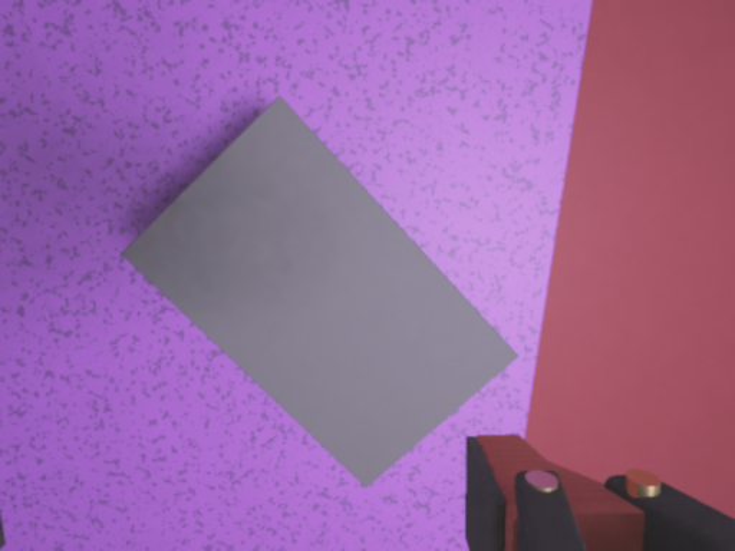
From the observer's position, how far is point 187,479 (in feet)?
1.435

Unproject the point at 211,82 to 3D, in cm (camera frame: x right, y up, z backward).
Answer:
(-13.1, 16.2, -37.7)

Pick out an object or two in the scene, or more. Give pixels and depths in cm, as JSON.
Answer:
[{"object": "box", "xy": [319, 294], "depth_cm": 31.7}]

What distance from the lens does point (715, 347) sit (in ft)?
4.331

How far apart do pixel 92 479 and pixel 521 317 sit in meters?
0.440

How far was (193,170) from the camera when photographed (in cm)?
38.9

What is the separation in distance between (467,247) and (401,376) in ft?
0.467

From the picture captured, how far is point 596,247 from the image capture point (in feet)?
4.136

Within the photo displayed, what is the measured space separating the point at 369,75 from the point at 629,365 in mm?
1292

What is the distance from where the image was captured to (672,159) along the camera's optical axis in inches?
48.26

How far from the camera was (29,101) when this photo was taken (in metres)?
0.376

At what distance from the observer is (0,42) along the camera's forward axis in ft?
1.207

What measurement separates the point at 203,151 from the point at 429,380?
10.59 inches

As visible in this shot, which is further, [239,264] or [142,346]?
[142,346]

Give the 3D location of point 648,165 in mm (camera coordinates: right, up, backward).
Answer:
(767, 300, -1227)

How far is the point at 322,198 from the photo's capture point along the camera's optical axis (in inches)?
12.04

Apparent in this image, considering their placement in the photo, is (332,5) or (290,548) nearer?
(332,5)

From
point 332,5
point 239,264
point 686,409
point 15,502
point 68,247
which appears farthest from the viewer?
point 686,409
